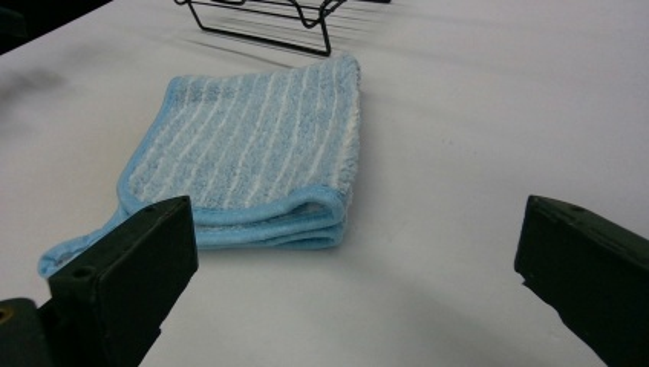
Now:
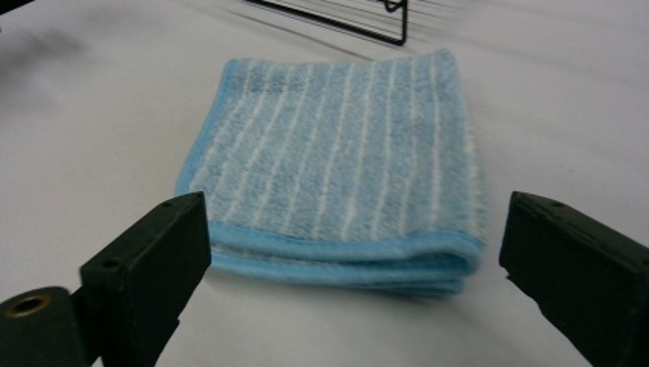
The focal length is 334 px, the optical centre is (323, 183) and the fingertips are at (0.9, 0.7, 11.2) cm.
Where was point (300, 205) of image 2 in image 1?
[216, 184]
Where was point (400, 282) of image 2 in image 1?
[287, 234]
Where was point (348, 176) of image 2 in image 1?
[258, 159]
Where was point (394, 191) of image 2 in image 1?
[290, 166]
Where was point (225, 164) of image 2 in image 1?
[161, 159]
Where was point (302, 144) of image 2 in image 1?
[226, 138]
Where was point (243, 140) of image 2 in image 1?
[178, 139]
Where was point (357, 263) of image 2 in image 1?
[255, 224]
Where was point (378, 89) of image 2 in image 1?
[294, 90]
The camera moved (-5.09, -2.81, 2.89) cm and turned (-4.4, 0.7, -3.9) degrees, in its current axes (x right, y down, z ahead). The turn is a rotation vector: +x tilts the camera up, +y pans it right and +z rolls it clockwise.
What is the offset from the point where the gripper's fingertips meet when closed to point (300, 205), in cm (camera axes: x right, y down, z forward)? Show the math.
Same point in image 1: (216, 184)
Lens distortion: small
Corrected for the turn = (216, 184) rotated by (4.4, -0.7, 3.9) degrees = (212, 151)
Shift in x = 212 - 300 = -88 px
Pixels from centre = 212 - 323 = -111 px
Depth = (focal length * move right - pixels from centre * move ahead) / shift = (334 * (-5.09) - (-111) * 2.89) / (-88) = (-1700.06 - (-320.79)) / (-88) = -1379.27 / (-88) = 15.7 cm
Right of the camera = (x - centre x) * depth / focal length = (300 - 323) * 15.7 / 334 = -1.1 cm
Down from the camera = (y - centre y) * depth / focal length = (205 - 183) * 15.7 / 334 = 1.0 cm
Offset = (right, down, depth) - fingertips = (-1.1, 1.0, 15.7) - (0.9, 0.7, 11.2) = (-2.0, 0.3, 4.5) cm
Between the fingers? no
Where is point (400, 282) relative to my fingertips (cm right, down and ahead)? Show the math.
Same point in image 1: (287, 234)
Lens distortion: small
Corrected for the turn = (287, 234) rotated by (4.4, -0.7, 3.9) degrees = (281, 205)
Shift in x = 281 - 400 = -119 px
Pixels from centre = 281 - 323 = -42 px
Depth = (focal length * move right - pixels from centre * move ahead) / shift = (334 * (-5.09) - (-42) * 2.89) / (-119) = (-1700.06 - (-121.38)) / (-119) = -1578.68 / (-119) = 13.3 cm
Right of the camera = (x - centre x) * depth / focal length = (400 - 323) * 13.3 / 334 = 3.1 cm
Down from the camera = (y - centre y) * depth / focal length = (282 - 183) * 13.3 / 334 = 3.9 cm
Offset = (right, down, depth) - fingertips = (3.1, 3.9, 13.3) - (0.9, 0.7, 11.2) = (2.2, 3.2, 2.1) cm
Between the fingers? no
